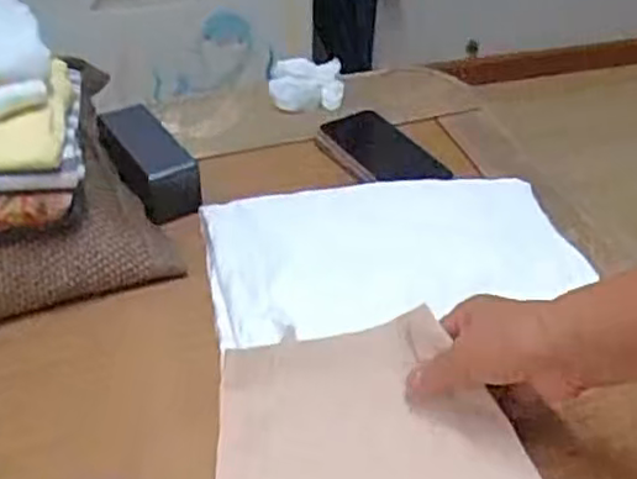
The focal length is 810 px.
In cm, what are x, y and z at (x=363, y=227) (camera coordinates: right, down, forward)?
(3.9, -1.0, 69.5)

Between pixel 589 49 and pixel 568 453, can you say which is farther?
pixel 589 49

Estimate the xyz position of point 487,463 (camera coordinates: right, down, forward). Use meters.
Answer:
(0.108, 0.144, 0.524)

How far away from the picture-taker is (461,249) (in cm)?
68.2

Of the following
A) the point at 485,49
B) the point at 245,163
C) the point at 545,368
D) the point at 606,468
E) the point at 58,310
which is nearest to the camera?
the point at 545,368

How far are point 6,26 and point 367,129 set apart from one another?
1.135 feet

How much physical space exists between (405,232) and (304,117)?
0.23m

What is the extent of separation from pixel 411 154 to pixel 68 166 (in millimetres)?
342

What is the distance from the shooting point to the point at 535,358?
1.535 feet

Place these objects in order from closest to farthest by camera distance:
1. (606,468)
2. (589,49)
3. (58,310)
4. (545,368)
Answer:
(545,368)
(606,468)
(58,310)
(589,49)

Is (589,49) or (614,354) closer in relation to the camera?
(614,354)

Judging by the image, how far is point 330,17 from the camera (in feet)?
5.46

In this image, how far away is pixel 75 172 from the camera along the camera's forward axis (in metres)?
0.60

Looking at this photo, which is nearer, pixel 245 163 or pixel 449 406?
pixel 449 406

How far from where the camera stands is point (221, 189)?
835mm

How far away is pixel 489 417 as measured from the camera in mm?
538

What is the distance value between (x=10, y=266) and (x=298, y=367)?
24.5cm

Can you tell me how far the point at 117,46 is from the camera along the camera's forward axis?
4.260ft

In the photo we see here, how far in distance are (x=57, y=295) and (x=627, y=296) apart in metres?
0.44

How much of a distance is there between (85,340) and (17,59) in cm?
22.5

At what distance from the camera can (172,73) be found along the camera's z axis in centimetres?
133.9

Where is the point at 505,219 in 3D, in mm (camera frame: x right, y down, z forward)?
(163, -18, 699)

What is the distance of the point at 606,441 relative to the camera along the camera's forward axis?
546mm
